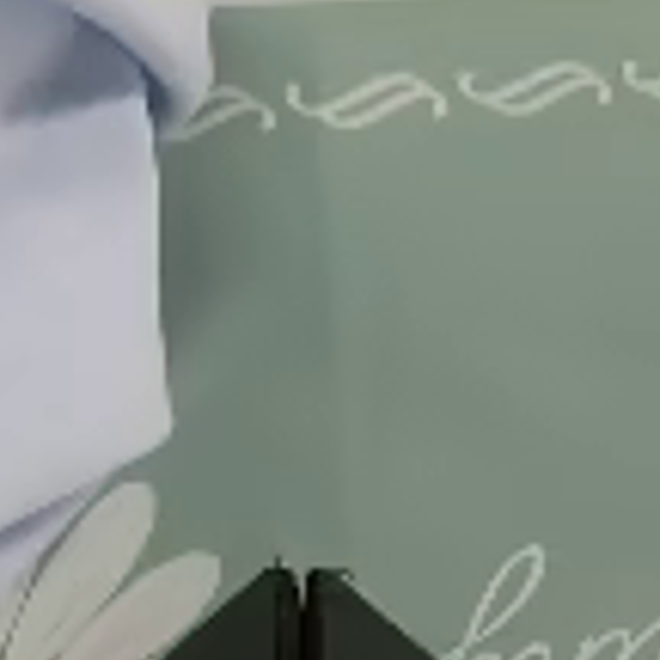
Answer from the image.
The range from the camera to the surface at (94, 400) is 26.4 cm.
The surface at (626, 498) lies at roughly 30.8 cm from the camera.
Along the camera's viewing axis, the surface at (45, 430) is 26.3 cm out.
